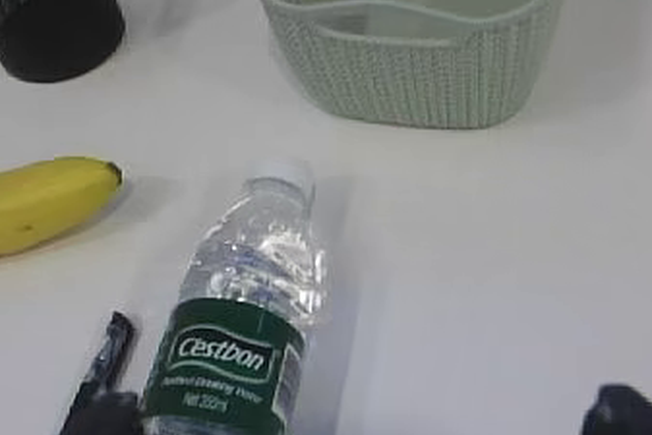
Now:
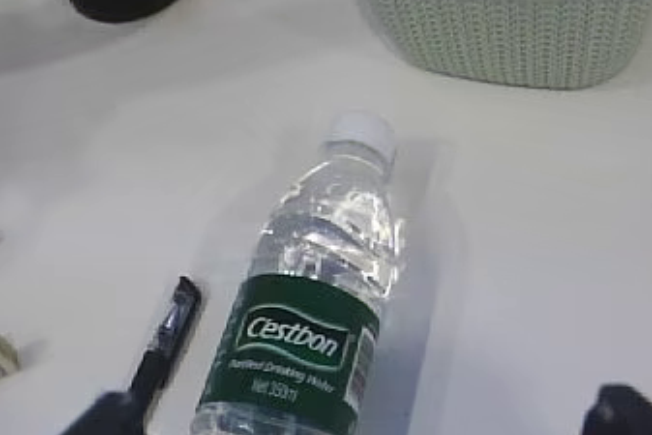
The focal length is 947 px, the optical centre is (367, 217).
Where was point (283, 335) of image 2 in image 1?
[212, 352]
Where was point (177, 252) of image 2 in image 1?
[108, 290]
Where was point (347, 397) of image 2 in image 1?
[274, 408]
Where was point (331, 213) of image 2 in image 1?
[256, 243]
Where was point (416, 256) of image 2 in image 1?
[336, 284]
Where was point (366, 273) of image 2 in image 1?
[291, 297]
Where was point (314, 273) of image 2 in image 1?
[241, 296]
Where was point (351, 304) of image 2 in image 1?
[276, 323]
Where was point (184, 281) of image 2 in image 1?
[117, 316]
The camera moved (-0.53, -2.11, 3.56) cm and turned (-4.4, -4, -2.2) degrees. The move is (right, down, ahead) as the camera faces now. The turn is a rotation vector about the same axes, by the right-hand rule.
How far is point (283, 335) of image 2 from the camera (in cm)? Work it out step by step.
Same point in image 1: (212, 352)
Lens distortion: small
Corrected for the turn = (212, 352) rotated by (4.4, 4, 2.2) degrees = (277, 273)
Parallax in y = 273 - 335 = -62 px
Pixels from centre = 273 - 217 = 56 px
Depth = (focal length * move down - pixels from centre * move ahead) / parallax = (947 * (-2.11) - 56 * 3.56) / (-62) = (-1998.17 - 199.36) / (-62) = -2197.53 / (-62) = 35.4 cm
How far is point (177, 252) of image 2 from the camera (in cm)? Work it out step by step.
Same point in image 1: (108, 290)
Lens distortion: small
Corrected for the turn = (108, 290) rotated by (4.4, 4, 2.2) degrees = (177, 208)
Parallax in y = 208 - 252 = -44 px
Pixels from centre = 208 - 217 = -9 px
Depth = (focal length * move down - pixels from centre * move ahead) / parallax = (947 * (-2.11) - (-9) * 3.56) / (-44) = (-1998.17 - (-32.04)) / (-44) = -1966.13 / (-44) = 44.7 cm
